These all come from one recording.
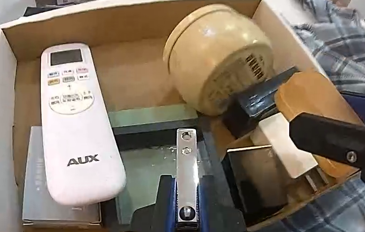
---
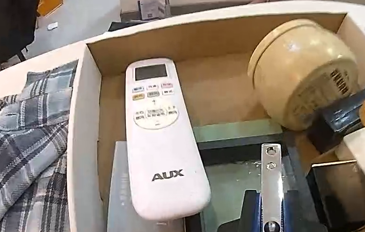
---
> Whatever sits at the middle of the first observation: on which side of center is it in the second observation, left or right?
Right
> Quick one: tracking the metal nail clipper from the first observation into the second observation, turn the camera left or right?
Right
